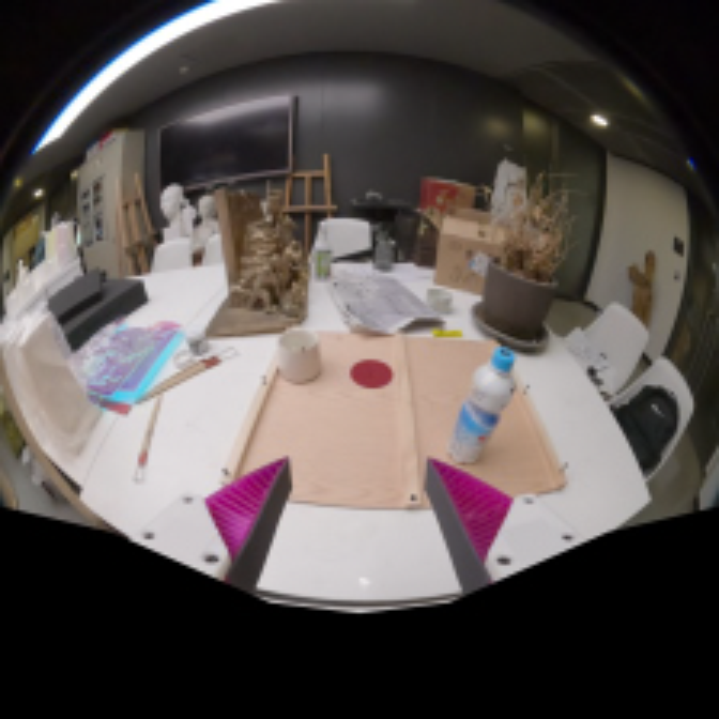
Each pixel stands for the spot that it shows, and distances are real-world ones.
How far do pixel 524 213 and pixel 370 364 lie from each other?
650 millimetres

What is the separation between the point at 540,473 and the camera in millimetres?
382

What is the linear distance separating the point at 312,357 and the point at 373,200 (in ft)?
6.368

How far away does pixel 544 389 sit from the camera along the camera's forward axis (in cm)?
56.8

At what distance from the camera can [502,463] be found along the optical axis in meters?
0.408

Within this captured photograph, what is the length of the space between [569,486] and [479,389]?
296 mm

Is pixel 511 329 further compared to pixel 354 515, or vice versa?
pixel 511 329

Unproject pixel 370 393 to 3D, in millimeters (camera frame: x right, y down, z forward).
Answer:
(18, 69, 548)

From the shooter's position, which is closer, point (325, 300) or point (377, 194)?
point (325, 300)

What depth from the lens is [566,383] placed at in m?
0.587

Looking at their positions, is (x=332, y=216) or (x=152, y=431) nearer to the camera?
(x=152, y=431)

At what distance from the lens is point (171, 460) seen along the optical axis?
0.380 meters

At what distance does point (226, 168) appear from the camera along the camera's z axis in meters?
1.996

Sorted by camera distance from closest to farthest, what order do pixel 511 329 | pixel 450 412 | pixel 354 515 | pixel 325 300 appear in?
pixel 354 515 → pixel 450 412 → pixel 511 329 → pixel 325 300

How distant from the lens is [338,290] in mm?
923

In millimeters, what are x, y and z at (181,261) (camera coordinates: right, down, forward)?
(-1367, -732, 1714)

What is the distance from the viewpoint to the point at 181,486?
345mm

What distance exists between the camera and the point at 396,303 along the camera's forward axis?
85.8cm

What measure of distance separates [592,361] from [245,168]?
3.103 metres

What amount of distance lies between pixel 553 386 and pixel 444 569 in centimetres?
52.0

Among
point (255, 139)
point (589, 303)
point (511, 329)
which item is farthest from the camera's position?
point (589, 303)

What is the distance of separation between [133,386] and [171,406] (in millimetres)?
123

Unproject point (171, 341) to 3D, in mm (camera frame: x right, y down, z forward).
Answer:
(-504, -43, 621)
